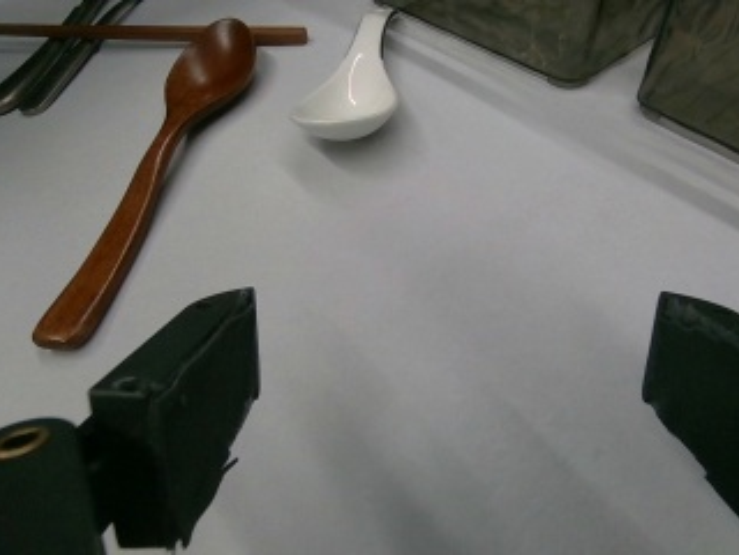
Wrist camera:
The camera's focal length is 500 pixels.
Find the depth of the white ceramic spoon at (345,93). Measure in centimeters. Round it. 21
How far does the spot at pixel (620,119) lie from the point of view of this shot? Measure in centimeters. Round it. 20
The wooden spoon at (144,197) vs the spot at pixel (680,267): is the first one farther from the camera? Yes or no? Yes
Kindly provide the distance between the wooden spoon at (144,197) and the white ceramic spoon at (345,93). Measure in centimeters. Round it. 9
